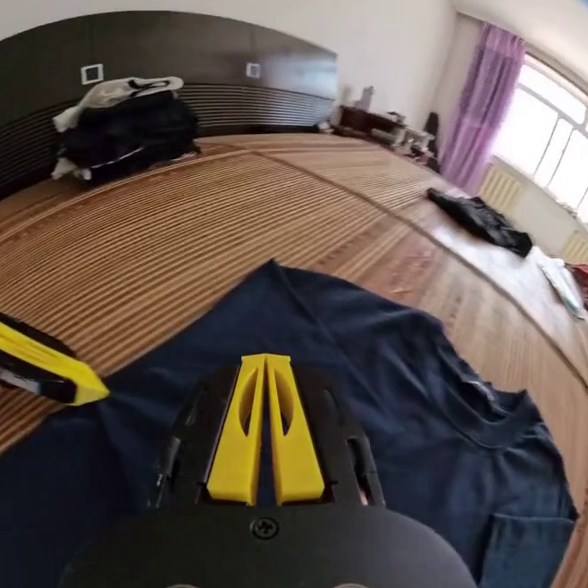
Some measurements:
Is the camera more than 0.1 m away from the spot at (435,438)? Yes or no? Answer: Yes.
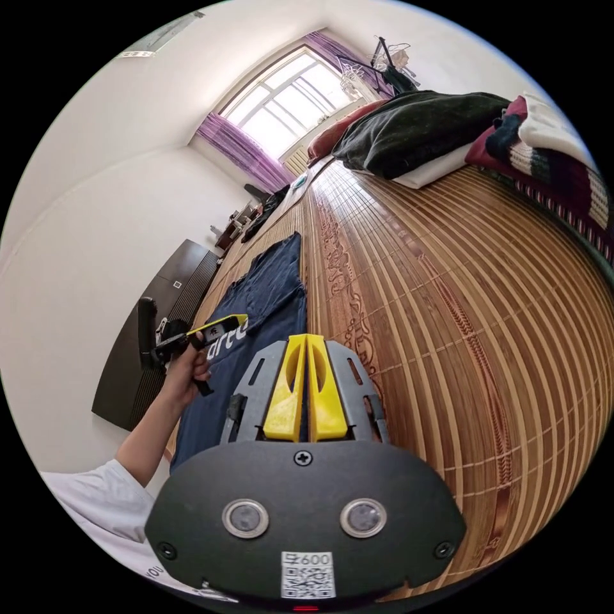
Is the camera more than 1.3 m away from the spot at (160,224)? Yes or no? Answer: Yes.
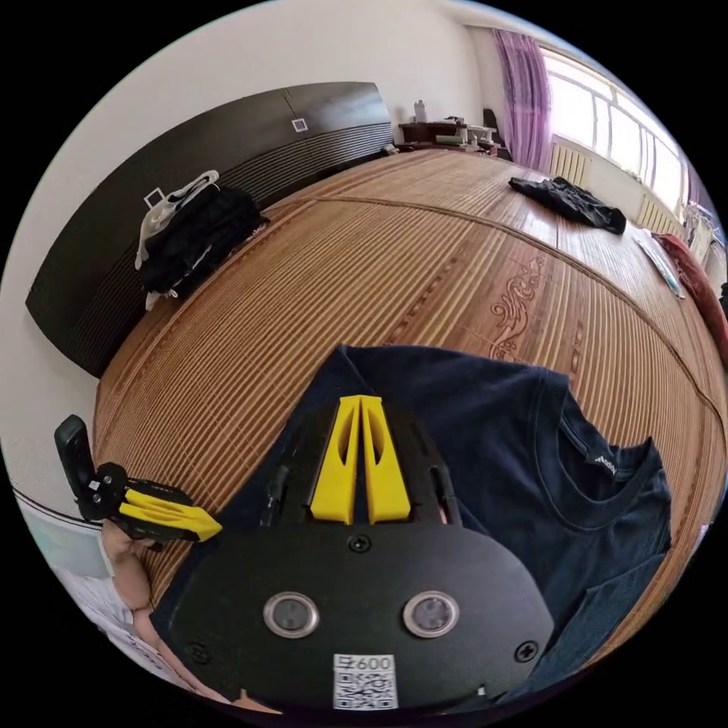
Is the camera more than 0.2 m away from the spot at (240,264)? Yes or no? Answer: Yes.
